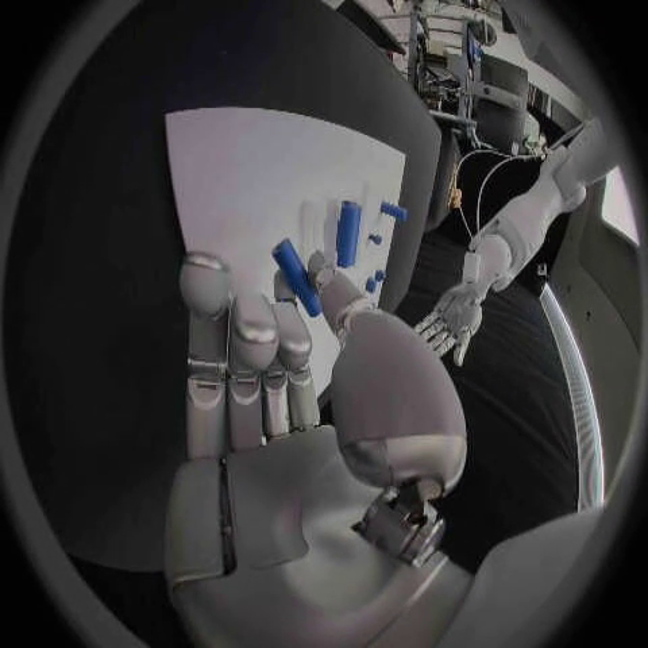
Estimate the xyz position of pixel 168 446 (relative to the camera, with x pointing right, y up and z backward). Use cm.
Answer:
(-16.8, -11.0, -14.2)

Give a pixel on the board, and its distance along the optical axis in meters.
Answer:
(243,161), 0.106 meters

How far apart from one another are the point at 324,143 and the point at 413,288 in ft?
5.02

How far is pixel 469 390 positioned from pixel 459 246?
223.5 cm

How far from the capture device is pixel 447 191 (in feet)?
3.64

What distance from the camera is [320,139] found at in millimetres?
143

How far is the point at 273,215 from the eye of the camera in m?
0.15

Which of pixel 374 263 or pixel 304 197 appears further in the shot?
pixel 374 263

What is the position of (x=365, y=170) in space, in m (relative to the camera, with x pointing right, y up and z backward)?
(0.063, 0.166, -0.210)

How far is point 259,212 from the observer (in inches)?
5.32

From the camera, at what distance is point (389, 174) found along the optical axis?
26.1 cm

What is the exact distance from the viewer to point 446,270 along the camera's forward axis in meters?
1.71

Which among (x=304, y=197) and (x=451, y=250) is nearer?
(x=304, y=197)

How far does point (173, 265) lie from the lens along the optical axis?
0.333ft

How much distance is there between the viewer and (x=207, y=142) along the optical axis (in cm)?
8.1

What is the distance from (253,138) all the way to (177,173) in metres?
0.06

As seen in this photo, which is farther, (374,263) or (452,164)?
(452,164)

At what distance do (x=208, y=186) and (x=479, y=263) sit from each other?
0.42m
